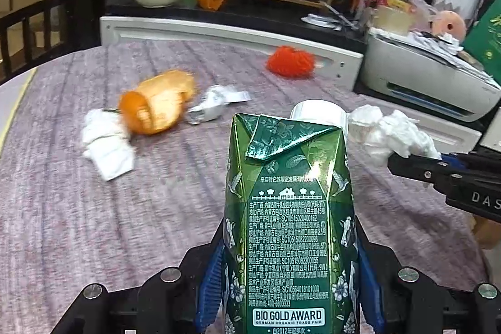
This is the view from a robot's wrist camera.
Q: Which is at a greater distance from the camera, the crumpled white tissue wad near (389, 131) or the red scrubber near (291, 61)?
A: The red scrubber.
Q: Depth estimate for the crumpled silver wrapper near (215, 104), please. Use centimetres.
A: 30 cm.
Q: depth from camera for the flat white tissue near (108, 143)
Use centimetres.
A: 23 cm.
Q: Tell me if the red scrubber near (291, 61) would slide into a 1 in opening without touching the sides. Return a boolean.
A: False
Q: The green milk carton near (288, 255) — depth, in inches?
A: 3 in.
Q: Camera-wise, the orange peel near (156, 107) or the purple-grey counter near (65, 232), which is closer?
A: The purple-grey counter.
